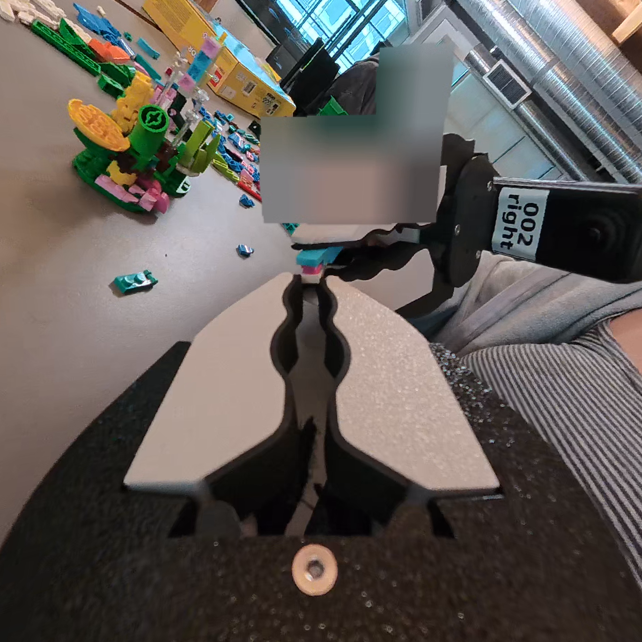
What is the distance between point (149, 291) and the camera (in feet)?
0.632

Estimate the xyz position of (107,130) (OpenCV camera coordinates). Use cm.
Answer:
(-11.4, -10.3, 19.5)

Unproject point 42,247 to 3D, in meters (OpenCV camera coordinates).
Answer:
(-0.121, -0.033, 0.159)

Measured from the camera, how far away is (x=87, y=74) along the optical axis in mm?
294

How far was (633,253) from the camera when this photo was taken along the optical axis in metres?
0.173

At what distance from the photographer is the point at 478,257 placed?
0.773 feet

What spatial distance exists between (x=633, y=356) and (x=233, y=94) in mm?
645

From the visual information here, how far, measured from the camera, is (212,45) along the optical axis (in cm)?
21.2

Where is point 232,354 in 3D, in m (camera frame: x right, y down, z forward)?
(-0.021, 0.008, 0.091)

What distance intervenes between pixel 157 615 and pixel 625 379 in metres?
0.286

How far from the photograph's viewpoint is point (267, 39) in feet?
13.225

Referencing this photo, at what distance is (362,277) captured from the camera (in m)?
0.158

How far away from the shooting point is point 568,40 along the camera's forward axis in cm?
378.5

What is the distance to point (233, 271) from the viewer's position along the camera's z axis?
0.901 feet
